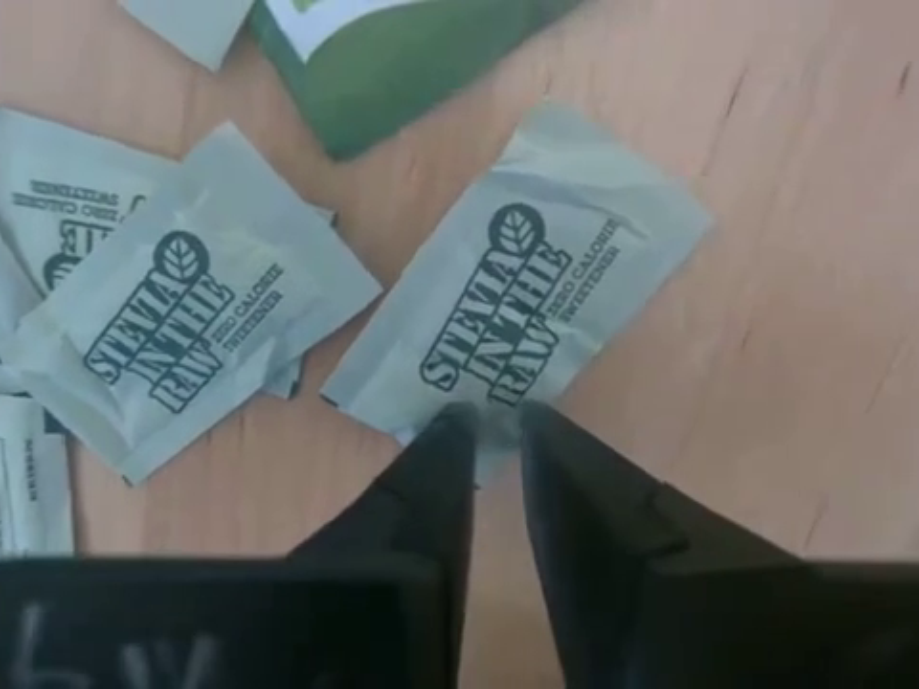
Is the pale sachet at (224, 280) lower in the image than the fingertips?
no
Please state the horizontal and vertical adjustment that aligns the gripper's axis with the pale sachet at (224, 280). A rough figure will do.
4 centimetres left and 3 centimetres up
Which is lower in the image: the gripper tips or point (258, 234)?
the gripper tips
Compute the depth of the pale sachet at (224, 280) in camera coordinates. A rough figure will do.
11 centimetres
